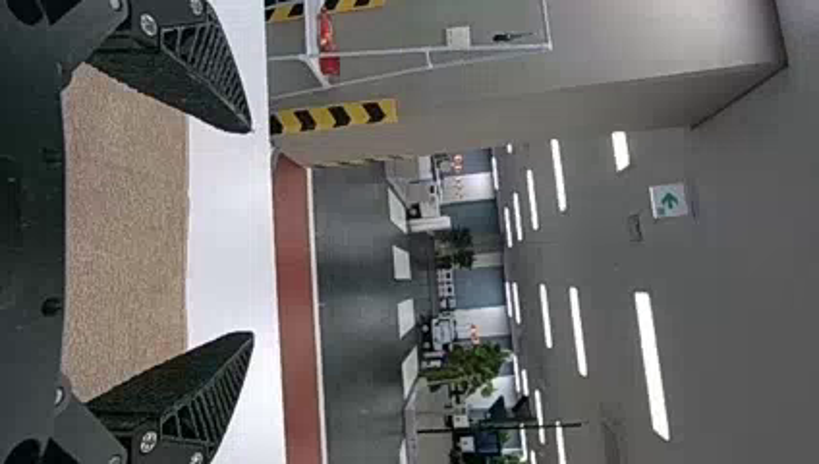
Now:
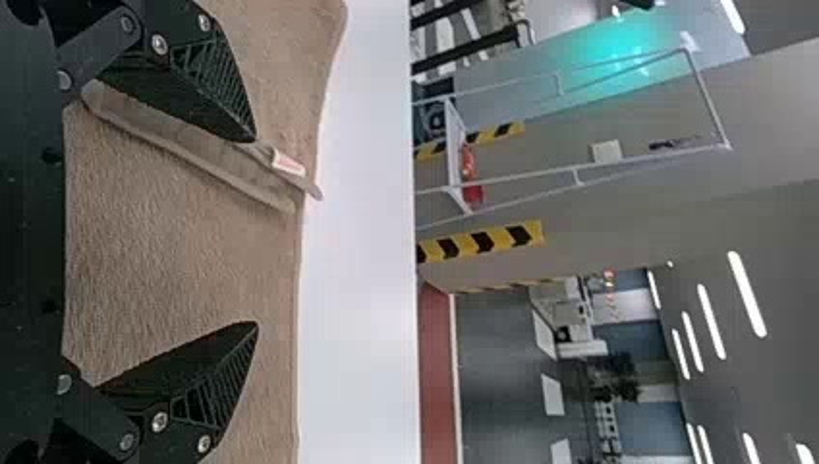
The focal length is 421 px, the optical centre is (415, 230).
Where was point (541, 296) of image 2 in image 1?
[397, 175]
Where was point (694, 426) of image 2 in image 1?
[510, 283]
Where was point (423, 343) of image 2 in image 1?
[281, 213]
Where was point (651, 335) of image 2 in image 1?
[489, 212]
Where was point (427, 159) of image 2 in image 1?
[283, 22]
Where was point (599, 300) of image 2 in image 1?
[448, 182]
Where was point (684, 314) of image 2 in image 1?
[515, 194]
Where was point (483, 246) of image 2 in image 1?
[340, 121]
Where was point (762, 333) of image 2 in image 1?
[563, 208]
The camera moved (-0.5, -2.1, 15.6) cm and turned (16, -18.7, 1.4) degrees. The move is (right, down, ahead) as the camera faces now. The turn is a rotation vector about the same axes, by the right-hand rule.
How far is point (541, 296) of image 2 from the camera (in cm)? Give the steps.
Same point in image 1: (397, 175)
Lens distortion: small
Without the rotation = (397, 175) rotated by (-16, 18.7, -1.4) degrees = (539, 293)
Disparity in y = 293 - 296 = -3 px, too small to triangulate
Estimated depth ≈ 662.1 cm
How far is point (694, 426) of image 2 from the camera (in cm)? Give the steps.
Same point in image 1: (510, 283)
Lens distortion: small
Without the rotation = (510, 283) rotated by (-16, 18.7, -1.4) degrees = (693, 425)
Disparity in x = 693 - 694 = -1 px, too small to triangulate
Estimated depth ≈ 1016.7 cm
